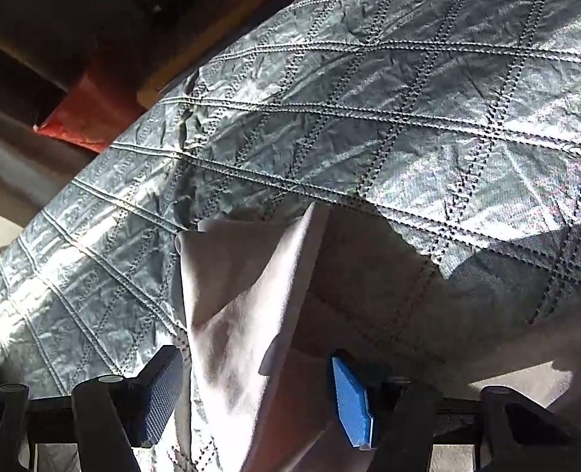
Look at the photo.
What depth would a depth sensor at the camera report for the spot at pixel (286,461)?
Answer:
13.5cm
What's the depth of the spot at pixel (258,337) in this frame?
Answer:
16.1cm
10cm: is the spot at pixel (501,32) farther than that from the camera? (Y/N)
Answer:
Y
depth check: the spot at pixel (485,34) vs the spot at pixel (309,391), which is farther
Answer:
The spot at pixel (485,34)
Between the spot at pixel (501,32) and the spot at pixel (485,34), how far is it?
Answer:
0.9cm
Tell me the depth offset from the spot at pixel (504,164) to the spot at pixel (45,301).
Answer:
21.0cm
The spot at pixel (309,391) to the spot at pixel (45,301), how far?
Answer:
33.2cm
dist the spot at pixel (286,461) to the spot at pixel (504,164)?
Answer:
14.0cm
